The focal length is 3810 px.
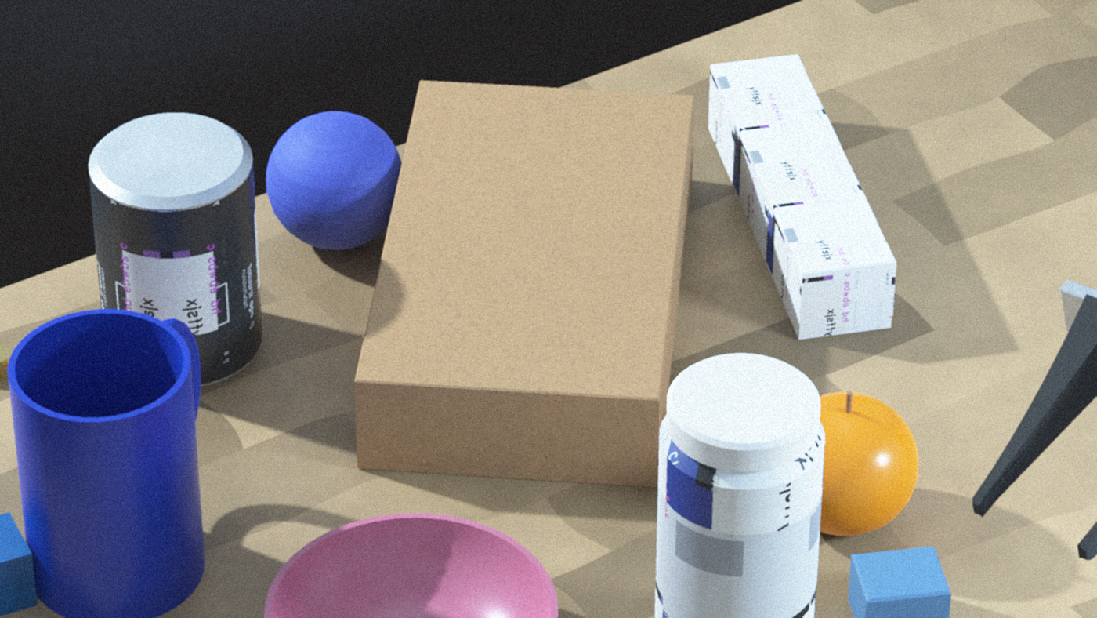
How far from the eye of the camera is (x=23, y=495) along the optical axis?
1621mm

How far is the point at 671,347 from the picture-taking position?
177.6 cm

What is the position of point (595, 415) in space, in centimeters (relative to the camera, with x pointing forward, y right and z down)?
(168.8, 2.1, 4.7)

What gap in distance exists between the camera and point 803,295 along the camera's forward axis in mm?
1780

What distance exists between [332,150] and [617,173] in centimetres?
13.6

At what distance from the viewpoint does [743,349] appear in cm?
179.0

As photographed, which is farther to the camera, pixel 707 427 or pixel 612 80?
pixel 612 80

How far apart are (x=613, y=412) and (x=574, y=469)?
0.038m

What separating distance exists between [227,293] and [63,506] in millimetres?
175

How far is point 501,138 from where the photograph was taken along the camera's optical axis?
1.837 meters

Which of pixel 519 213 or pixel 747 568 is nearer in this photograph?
pixel 747 568

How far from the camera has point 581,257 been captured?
5.779 feet

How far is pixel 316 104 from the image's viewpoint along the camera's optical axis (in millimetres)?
2296

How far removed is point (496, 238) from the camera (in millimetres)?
1773

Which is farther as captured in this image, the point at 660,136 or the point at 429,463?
the point at 660,136

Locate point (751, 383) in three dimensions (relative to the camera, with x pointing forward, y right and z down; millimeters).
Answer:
(1538, 82, 30)

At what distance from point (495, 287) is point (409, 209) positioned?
7.3 cm

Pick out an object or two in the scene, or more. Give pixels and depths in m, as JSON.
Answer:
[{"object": "mug", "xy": [110, 470], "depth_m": 1.585}, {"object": "jar", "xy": [739, 491], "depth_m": 1.517}]
